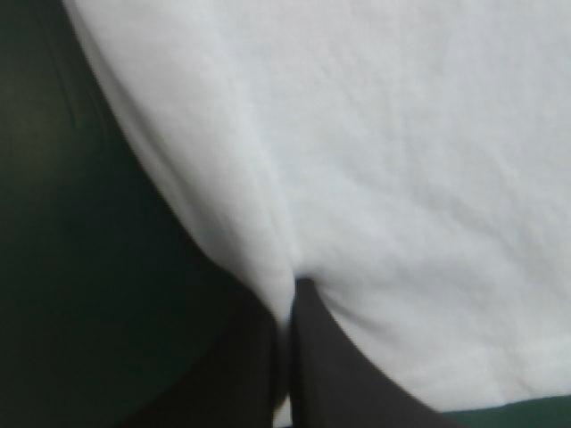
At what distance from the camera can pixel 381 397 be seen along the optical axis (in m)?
0.066

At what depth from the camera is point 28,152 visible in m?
0.102

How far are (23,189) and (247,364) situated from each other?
6.9cm

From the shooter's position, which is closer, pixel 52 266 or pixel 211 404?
pixel 211 404

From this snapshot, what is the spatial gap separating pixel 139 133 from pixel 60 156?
20 millimetres

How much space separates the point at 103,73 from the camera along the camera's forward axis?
9.5 cm

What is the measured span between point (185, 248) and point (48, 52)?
2.12 inches

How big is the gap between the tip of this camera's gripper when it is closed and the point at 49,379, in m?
0.071

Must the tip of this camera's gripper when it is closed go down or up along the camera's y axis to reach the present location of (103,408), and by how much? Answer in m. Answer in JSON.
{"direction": "down", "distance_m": 0.032}

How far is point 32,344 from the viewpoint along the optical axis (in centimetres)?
12.2

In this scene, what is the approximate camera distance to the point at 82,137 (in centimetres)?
10.1

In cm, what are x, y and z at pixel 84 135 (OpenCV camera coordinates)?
(-4.5, -1.3, 10.1)

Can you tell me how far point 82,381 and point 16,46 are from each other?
0.091 m

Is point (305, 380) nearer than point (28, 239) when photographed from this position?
Yes

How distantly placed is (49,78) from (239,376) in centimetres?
7.3

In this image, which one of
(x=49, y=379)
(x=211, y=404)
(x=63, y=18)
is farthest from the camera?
(x=49, y=379)

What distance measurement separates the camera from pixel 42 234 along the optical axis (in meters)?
0.110

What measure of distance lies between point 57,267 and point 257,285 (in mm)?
52

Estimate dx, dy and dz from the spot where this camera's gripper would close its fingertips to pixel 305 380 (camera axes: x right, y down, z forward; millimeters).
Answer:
(2, -1, -49)

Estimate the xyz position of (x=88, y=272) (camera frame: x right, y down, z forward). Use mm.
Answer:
(-50, 21, 114)

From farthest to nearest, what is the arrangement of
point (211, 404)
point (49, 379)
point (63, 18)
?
point (49, 379) > point (63, 18) > point (211, 404)

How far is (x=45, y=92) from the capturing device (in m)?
0.097

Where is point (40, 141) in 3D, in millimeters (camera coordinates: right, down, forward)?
(-55, -11, 101)

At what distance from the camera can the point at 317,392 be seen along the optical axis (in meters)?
0.067

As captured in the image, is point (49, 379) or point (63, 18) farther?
point (49, 379)

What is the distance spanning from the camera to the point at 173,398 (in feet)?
0.215
